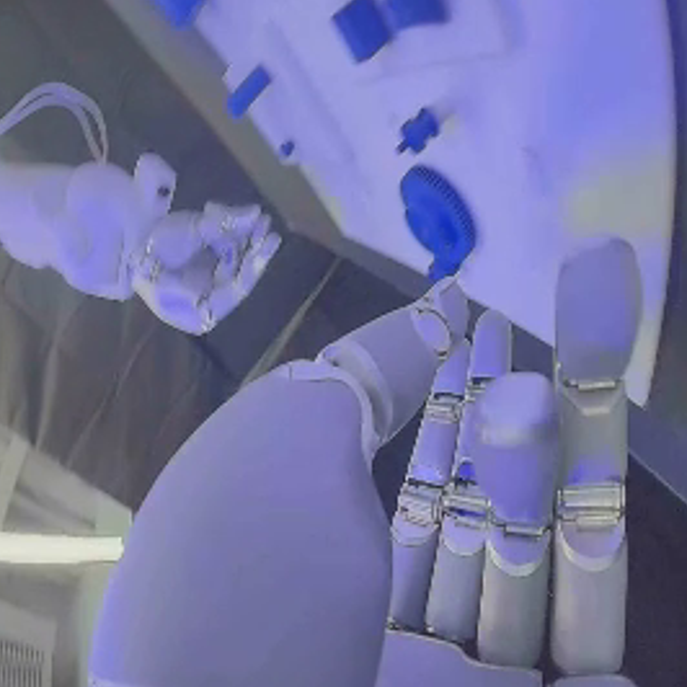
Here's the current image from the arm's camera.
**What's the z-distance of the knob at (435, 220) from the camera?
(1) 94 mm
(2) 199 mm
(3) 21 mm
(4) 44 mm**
(2)

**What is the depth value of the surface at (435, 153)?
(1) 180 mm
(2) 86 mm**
(1)

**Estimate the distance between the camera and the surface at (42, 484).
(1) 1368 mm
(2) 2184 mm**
(2)

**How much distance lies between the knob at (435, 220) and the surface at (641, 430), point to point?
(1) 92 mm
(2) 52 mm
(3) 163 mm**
(3)

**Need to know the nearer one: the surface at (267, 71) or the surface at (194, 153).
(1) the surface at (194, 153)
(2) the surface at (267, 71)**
(2)

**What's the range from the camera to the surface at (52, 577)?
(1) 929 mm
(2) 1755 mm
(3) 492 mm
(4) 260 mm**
(2)

